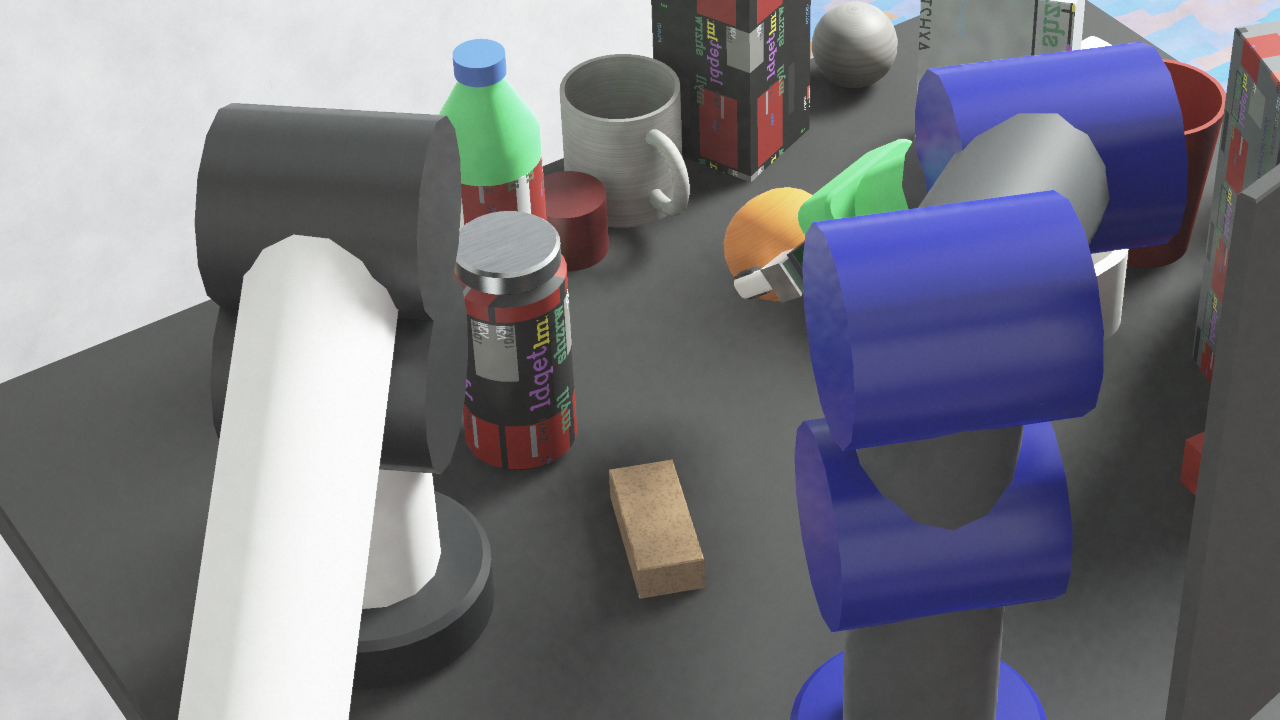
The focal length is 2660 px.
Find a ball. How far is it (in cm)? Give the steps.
Pixel: (854, 44)
Endpoints: (812, 45), (896, 45)
Span in the image = 896 - 812 = 84 px
True span: about 5.5 cm
Depth = focal length * true span / span in the image = 2660 * 5.5 / 84 = 174.2 cm
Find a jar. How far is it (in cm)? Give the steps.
Pixel: (516, 341)
Endpoints: (506, 211), (523, 469)
Span in the image = sqrt((523 - 506)^2 + (469 - 211)^2) = 259 px
True span: about 14.8 cm
Depth = focal length * true span / span in the image = 2660 * 14.8 / 259 = 152.0 cm
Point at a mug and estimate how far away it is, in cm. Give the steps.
Pixel: (630, 145)
Endpoints: (615, 54), (631, 226)
Span in the image = sqrt((631 - 615)^2 + (226 - 54)^2) = 173 px
True span: about 10.9 cm
Depth = focal length * true span / span in the image = 2660 * 10.9 / 173 = 167.6 cm
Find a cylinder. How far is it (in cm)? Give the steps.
Pixel: (578, 217)
Endpoints: (573, 171), (580, 269)
Span in the image = sqrt((580 - 573)^2 + (269 - 171)^2) = 98 px
True span: about 6.1 cm
Depth = focal length * true span / span in the image = 2660 * 6.1 / 98 = 165.6 cm
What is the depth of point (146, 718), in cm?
136.0
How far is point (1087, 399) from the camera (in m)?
1.095
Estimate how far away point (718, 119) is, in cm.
168.0
